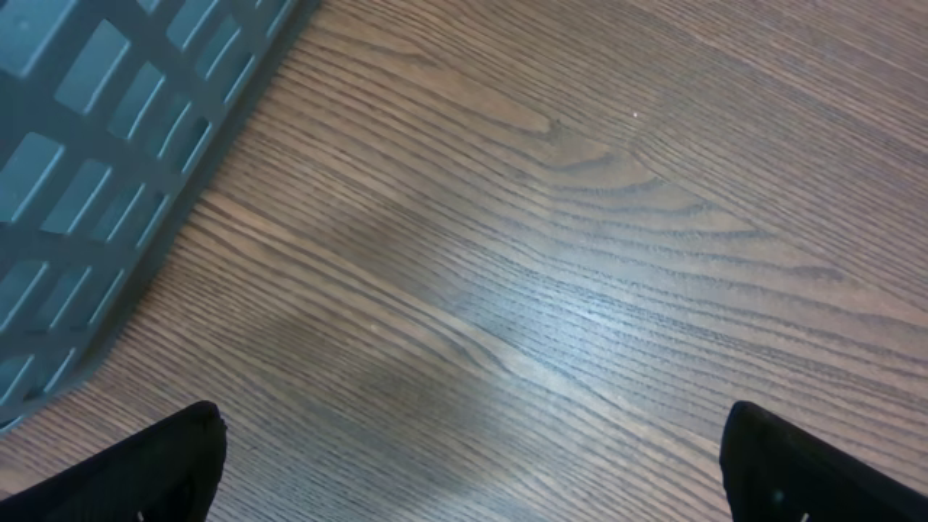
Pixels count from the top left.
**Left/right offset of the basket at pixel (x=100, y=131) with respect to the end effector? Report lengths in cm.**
11.2 centimetres left.

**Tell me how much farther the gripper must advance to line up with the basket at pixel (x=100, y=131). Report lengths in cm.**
About 7.6 centimetres.

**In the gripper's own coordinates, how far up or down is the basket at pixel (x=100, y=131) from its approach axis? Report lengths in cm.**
4.5 centimetres up.

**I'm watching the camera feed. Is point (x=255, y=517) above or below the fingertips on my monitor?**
Below.

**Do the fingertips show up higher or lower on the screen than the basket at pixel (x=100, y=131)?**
Lower.

